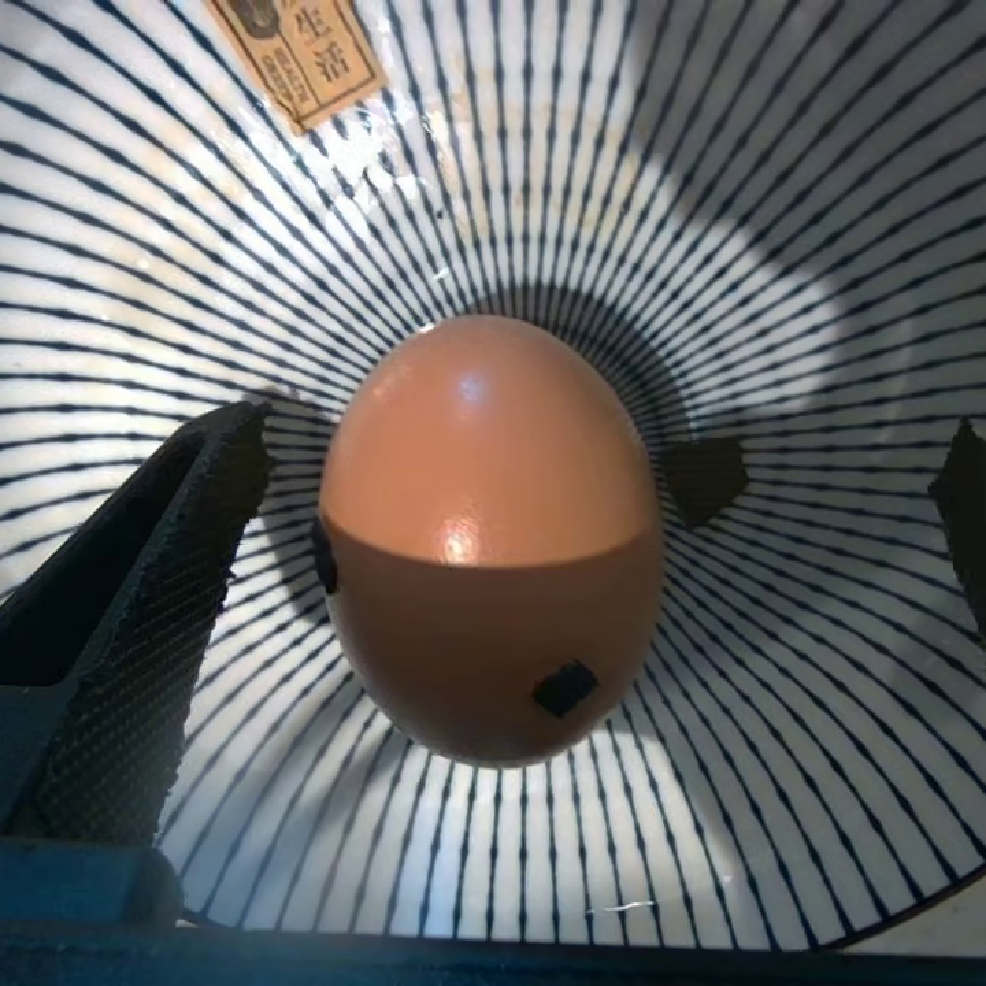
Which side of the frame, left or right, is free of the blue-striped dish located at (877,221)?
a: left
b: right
a

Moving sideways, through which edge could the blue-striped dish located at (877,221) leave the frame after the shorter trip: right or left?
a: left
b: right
b

